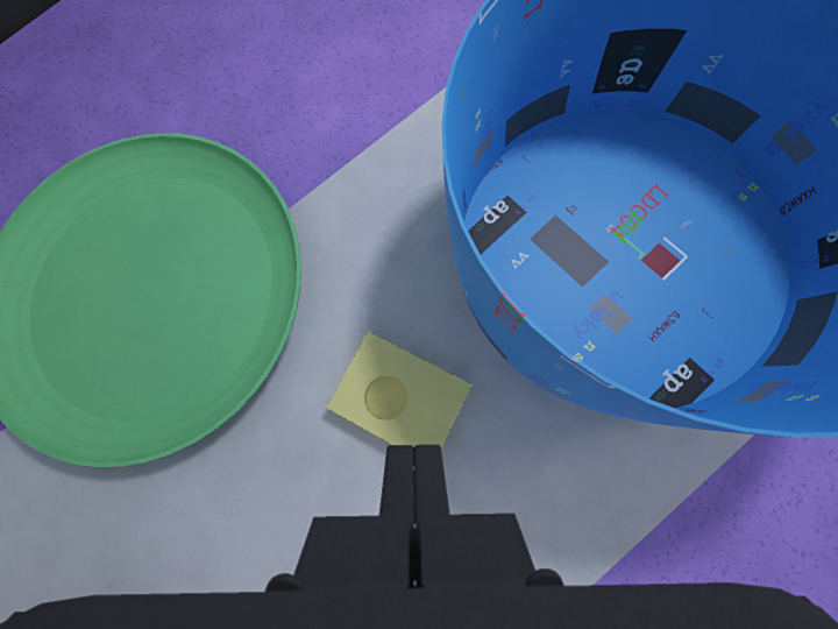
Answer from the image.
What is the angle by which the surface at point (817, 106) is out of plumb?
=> About 4°
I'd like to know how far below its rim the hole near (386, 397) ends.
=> About 0.7 cm
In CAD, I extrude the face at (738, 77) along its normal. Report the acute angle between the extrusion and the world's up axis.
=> About 86°
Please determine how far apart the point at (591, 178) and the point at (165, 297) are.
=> About 32.6 cm
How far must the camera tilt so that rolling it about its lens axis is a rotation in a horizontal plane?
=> About 14°
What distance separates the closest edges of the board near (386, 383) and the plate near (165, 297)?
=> About 4.4 cm
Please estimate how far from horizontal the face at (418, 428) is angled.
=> About 0°
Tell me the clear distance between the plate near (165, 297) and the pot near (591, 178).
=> About 10.7 cm
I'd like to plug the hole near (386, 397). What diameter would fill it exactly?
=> About 2.8 cm
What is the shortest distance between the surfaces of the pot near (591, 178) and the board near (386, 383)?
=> About 2.7 cm
